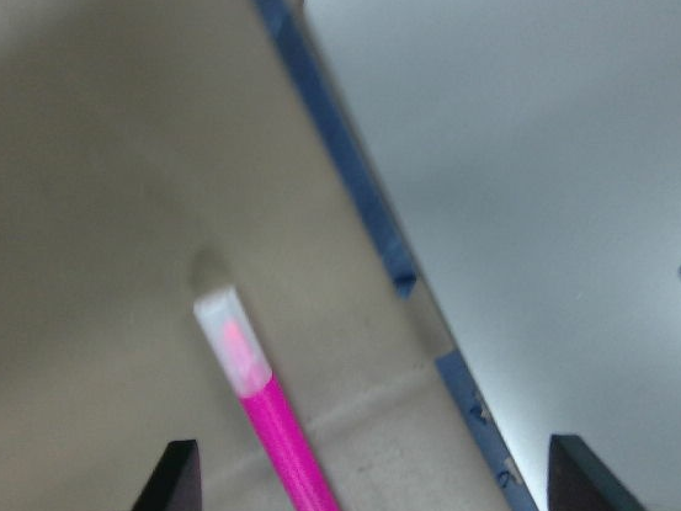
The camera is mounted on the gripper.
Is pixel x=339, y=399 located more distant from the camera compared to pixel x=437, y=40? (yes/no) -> Yes
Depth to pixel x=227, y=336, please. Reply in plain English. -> I'd estimate 0.206 m.
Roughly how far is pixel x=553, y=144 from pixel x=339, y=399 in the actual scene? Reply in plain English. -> That's roughly 0.119 m.
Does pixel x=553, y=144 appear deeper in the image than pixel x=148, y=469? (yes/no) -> No
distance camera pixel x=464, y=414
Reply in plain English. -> Somewhere near 0.229 m.
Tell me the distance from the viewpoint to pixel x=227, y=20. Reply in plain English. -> Depth: 0.171 m.
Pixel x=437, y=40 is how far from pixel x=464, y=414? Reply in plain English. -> Approximately 0.141 m.
